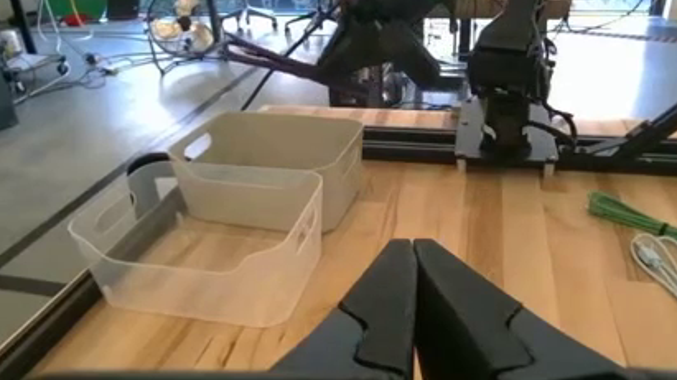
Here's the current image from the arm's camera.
Estimate the distance between the camera and point (x=618, y=264). Tell me briefly. Answer: Approximately 48.4 cm.
How far does point (x=672, y=285) sit from point (x=618, y=264)? Tell me briefly. Answer: Around 4.8 cm.
In this photo, does point (x=22, y=69) lie less than 500 cm from the point the shot was taken from? Reply YES or NO. Answer: YES
Can you tell how far point (x=226, y=239) is from the camera? Tell me briefly. Answer: 56.9 cm.
I need to know: is point (x=644, y=64) nearer the camera than point (x=672, y=285) is? Reply YES or NO. Answer: NO
Tell me how far into the scene point (x=539, y=27) sits, measured from the camera. Tell me briefly. Answer: 61.0 cm from the camera.
What's the range from the camera to point (x=213, y=191)? Tell me briefly. Answer: Maybe 56.5 cm.
